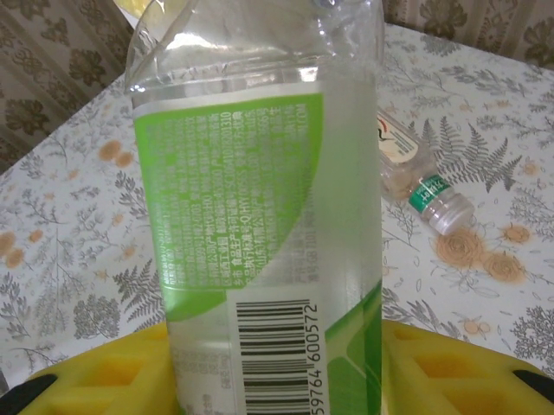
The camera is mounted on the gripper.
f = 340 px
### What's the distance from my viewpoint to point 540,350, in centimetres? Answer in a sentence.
Measured from the camera, point 540,350 is 28.2 cm away.

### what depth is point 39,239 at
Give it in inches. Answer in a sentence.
In this image, the depth of point 39,239 is roughly 18.8 in.

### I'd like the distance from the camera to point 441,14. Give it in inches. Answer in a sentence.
Looking through the camera, point 441,14 is about 18.6 in away.

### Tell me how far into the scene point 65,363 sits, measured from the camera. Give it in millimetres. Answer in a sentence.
Point 65,363 is at a depth of 67 mm.

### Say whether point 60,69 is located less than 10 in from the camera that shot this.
no

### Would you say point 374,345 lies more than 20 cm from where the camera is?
no

